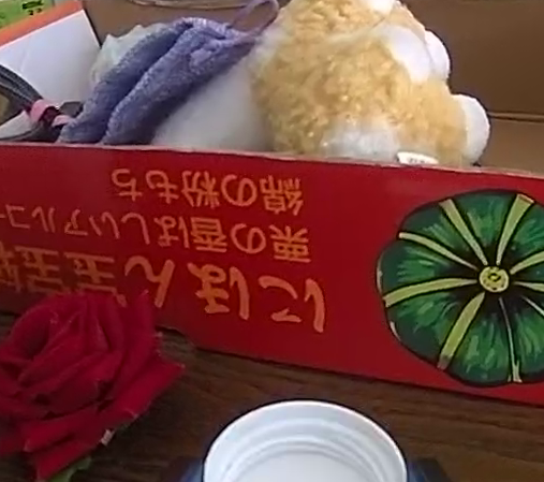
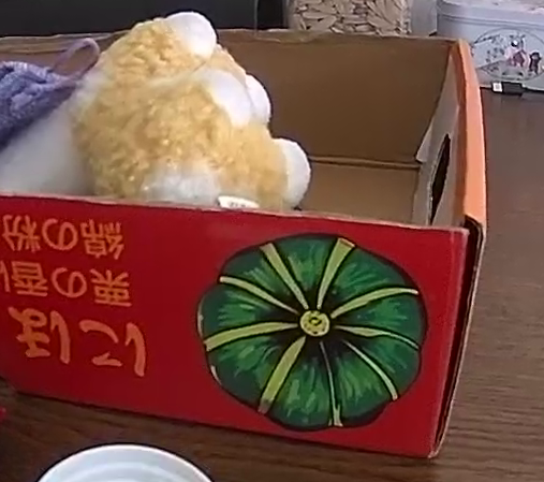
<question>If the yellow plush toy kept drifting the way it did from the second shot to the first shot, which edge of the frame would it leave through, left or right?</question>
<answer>Right</answer>
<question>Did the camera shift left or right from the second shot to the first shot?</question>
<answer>Left</answer>
